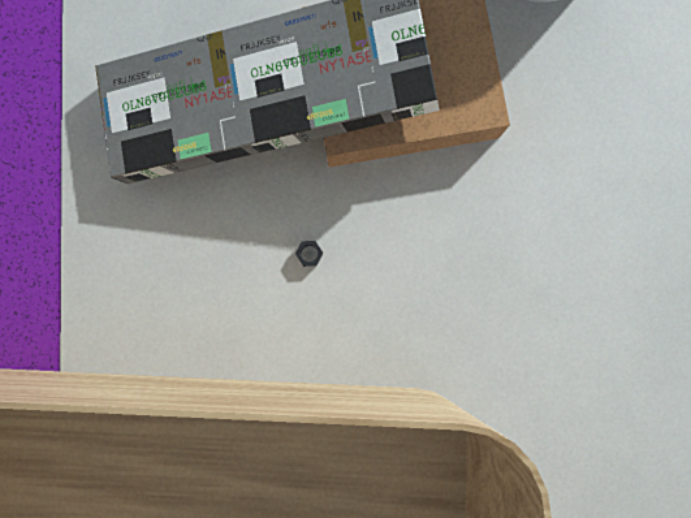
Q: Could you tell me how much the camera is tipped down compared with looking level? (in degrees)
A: 84
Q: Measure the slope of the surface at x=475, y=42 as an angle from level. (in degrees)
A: 0
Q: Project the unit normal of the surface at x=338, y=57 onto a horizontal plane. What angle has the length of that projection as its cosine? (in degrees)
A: 78
